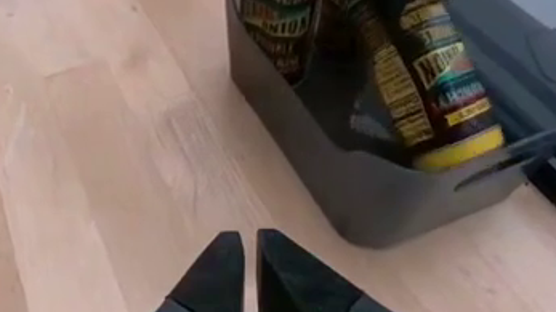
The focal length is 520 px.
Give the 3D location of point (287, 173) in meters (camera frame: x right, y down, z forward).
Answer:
(0.005, 0.011, 0.324)

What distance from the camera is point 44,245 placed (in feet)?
0.89

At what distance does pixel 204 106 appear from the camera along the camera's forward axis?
352mm

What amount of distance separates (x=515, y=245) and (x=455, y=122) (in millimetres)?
97

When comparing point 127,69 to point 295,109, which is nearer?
point 295,109

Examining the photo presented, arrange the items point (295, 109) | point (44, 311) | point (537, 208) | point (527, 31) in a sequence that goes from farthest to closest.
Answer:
point (537, 208), point (527, 31), point (295, 109), point (44, 311)

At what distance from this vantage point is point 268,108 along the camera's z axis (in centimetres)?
32.5

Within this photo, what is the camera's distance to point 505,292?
0.961ft

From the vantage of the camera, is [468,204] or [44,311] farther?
[468,204]

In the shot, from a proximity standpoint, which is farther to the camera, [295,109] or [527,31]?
[527,31]

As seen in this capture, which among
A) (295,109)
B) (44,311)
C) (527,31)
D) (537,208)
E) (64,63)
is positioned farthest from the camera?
(64,63)

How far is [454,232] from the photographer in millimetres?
312

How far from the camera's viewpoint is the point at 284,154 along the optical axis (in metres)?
0.33

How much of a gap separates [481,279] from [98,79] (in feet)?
0.89

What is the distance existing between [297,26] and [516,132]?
14.7cm

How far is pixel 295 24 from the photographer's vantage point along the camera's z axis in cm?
30.7

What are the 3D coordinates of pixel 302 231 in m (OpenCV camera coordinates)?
(0.012, 0.043, 0.300)

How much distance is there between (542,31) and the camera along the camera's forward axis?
11.86 inches

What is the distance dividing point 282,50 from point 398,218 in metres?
0.12

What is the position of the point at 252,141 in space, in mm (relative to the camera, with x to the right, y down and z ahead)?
(-18, -9, 338)

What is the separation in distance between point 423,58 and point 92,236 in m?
0.20

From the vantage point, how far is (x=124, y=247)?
0.910ft

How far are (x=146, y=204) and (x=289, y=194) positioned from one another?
8.5 cm
